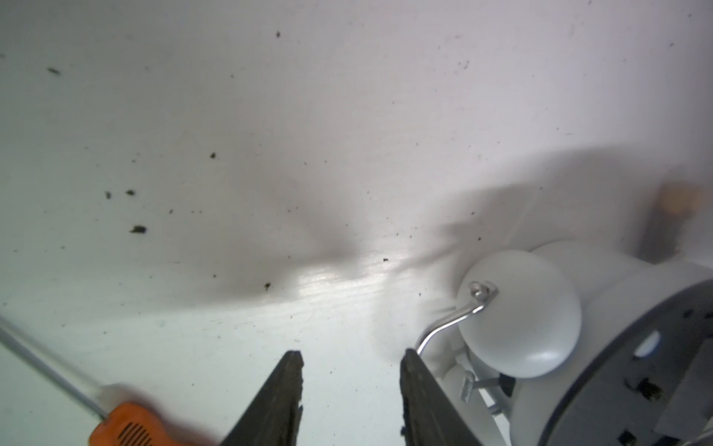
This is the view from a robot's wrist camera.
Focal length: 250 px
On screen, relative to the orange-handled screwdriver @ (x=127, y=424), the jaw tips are higher.
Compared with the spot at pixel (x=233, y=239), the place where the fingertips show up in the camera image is lower.
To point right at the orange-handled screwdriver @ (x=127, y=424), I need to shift 3.8 inches left and 1.3 inches down.
